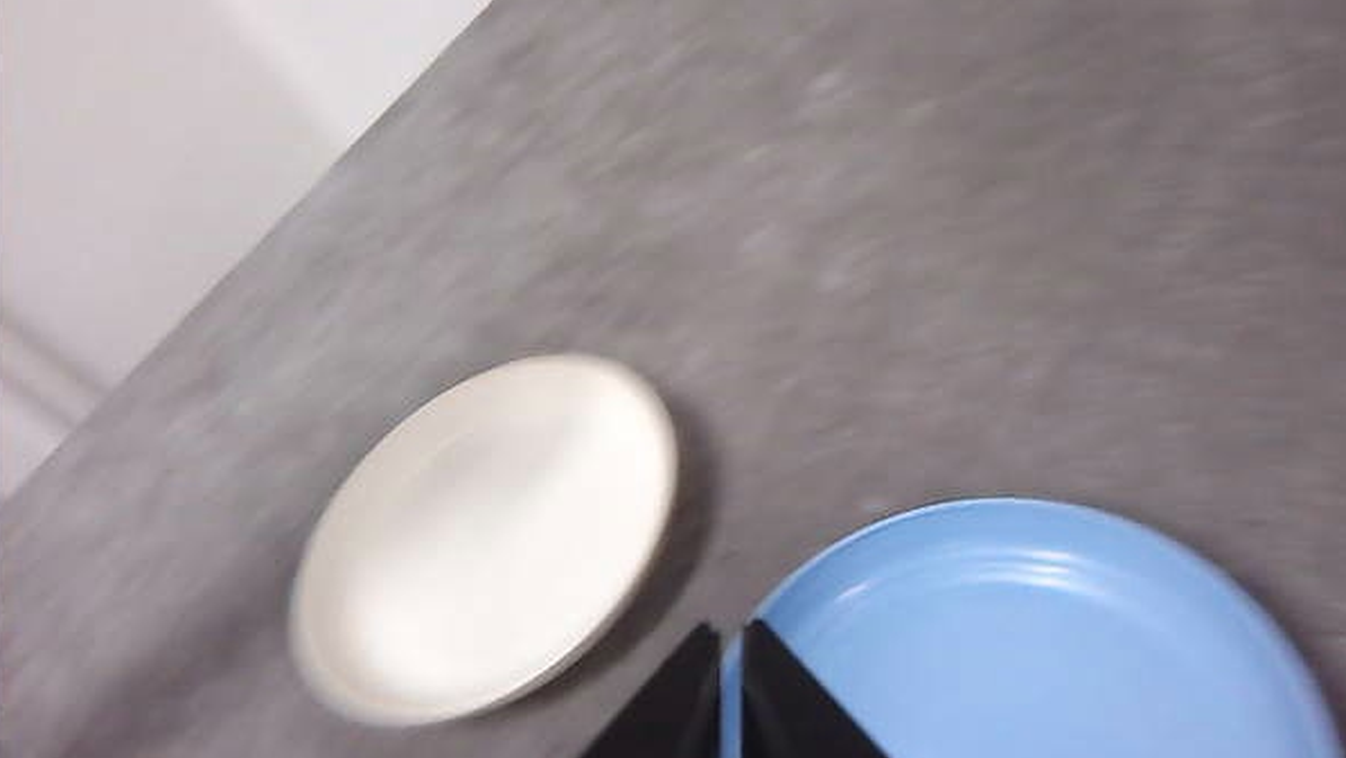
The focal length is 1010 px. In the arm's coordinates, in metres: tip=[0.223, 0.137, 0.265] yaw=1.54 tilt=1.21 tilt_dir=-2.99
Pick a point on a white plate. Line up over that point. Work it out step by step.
White plate: pixel (488, 533)
Where the gripper would land: below the image
Gap right in the image ≈ -0.225 m
Gap up in the image ≈ 0.246 m
Image right, in the arm's axes = (cos(yaw), sin(yaw)) = (cos(1.54), sin(1.54)) = (0.031, 1.000)
Image up, in the arm's axes = (-sin(yaw), cos(yaw)) = (-1.000, 0.031)
Move = gap right · image right + gap up · image up = -0.225 · (0.031, 1.000) + 0.246 · (-1.000, 0.031) = (-0.253, -0.217) m
Goal = tip + move = (0.223, 0.137) + (-0.253, -0.217) = (-0.030, -0.080) m
Distance to move = √((-0.253)² + (-0.217)²) = 0.333 m
Lined up already (within 0.02 m)? 0.333 ≥ 0.02, so no
